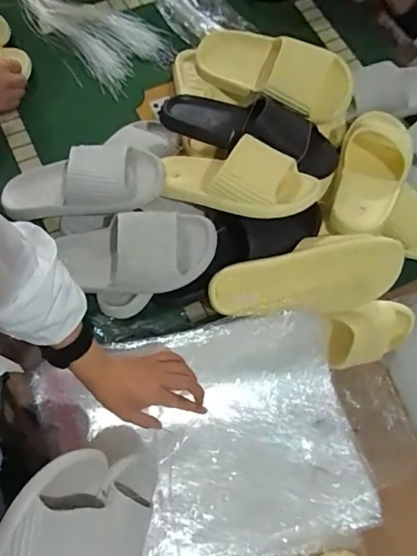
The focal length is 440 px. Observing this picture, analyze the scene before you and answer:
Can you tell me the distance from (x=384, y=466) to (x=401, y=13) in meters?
1.05

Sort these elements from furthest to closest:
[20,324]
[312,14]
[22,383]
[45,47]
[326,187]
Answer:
[312,14], [45,47], [326,187], [22,383], [20,324]

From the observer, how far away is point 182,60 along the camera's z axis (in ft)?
2.85

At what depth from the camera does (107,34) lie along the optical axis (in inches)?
34.28

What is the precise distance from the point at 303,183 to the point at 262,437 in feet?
1.16

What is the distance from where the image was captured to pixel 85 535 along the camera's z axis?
47.3cm

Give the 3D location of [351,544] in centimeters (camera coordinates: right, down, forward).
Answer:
(18.6, 36.1, 60.1)

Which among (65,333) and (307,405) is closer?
(65,333)

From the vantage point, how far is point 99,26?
0.87 m

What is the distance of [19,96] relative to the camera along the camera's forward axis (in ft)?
2.50

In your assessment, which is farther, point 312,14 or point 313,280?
point 312,14

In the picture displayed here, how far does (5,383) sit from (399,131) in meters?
0.73

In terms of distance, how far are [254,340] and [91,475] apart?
0.998 feet

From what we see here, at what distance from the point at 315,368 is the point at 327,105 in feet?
1.25

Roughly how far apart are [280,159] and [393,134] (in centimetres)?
23.2

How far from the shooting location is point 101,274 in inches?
25.46

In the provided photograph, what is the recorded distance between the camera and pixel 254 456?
0.61 metres

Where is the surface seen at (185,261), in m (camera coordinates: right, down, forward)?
(-0.037, -0.018, 0.622)

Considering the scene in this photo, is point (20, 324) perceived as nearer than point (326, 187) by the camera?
Yes

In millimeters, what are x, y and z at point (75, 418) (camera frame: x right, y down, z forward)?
(-187, 199, 580)

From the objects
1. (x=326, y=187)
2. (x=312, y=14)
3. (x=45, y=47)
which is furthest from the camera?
(x=312, y=14)

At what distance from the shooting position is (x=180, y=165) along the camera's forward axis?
0.70 meters

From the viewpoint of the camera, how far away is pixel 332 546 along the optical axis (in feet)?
1.93
